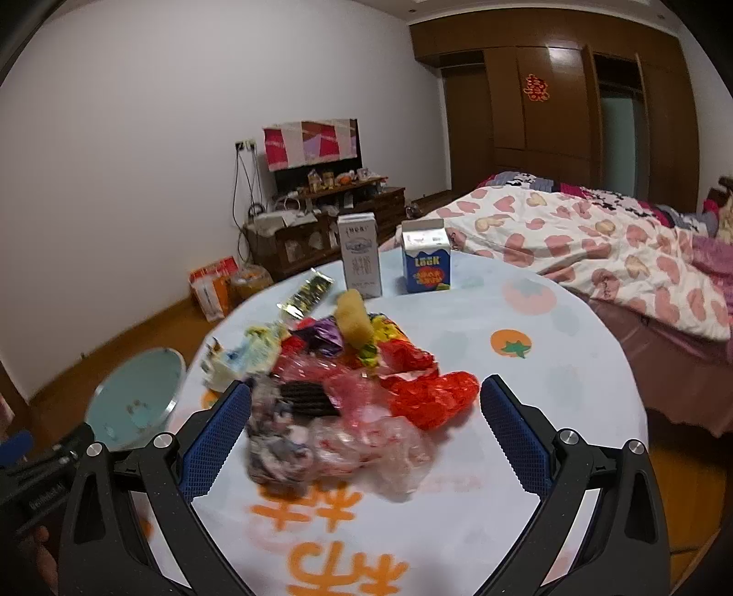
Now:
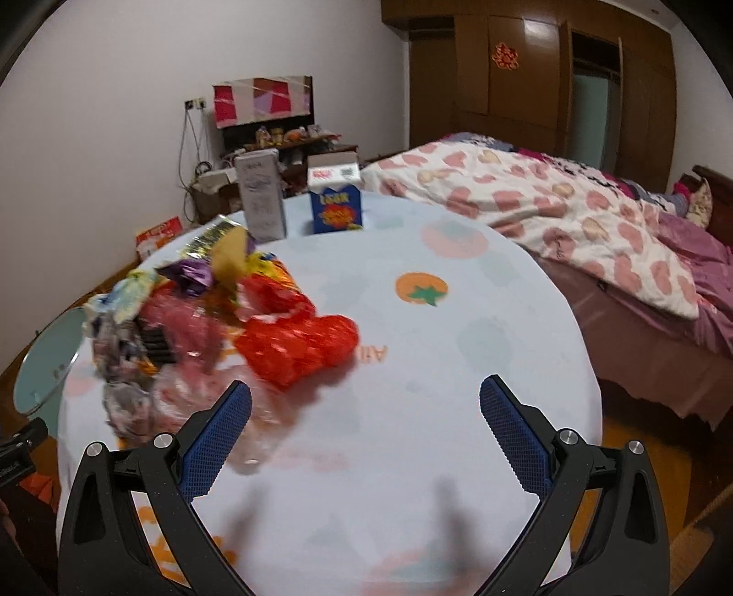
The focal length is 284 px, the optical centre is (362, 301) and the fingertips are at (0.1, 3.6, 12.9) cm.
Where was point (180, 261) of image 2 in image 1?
[312, 323]
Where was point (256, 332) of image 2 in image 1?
[409, 389]
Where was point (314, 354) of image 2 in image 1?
[456, 404]
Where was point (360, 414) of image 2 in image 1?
[483, 446]
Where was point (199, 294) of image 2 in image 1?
[333, 353]
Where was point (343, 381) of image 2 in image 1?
[466, 422]
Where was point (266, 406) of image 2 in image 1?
[421, 447]
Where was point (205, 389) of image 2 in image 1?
[366, 437]
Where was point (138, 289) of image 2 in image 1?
[264, 346]
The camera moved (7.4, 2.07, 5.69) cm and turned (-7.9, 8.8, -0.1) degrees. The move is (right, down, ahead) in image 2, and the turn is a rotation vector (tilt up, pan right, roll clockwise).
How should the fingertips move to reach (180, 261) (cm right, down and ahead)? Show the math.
Match in image 1: (312, 323)
Lens distortion: too large to triangulate
Depth by eye ≈ 22.5 cm
Right of the camera ≈ -17.0 cm
Down from the camera ≈ -3.7 cm
From the fingertips = (right, down, depth) - fingertips = (-17.0, -3.7, 22.5) - (0.1, 3.6, 12.9) = (-17.1, -7.3, 9.6) cm
Between the fingers? no
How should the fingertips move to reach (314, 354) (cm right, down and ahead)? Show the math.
Match in image 1: (456, 404)
Lens distortion: too large to triangulate
Depth by eye ≈ 17.8 cm
Right of the camera = (x - centre x) × depth / focal length = (314 - 362) × 17.8 / 284 = -3.0 cm
Down from the camera = (y - centre y) × depth / focal length = (354 - 301) × 17.8 / 284 = 3.3 cm
From the fingertips = (right, down, depth) - fingertips = (-3.0, 3.3, 17.8) - (0.1, 3.6, 12.9) = (-3.1, -0.3, 4.9) cm
Between the fingers? no
